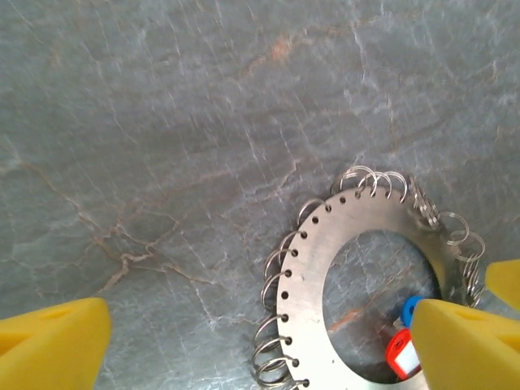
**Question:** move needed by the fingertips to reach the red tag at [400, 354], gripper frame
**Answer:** 7.7cm to the right; 8.2cm down; 5.0cm forward.

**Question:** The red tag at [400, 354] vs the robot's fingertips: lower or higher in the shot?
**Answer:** Lower.

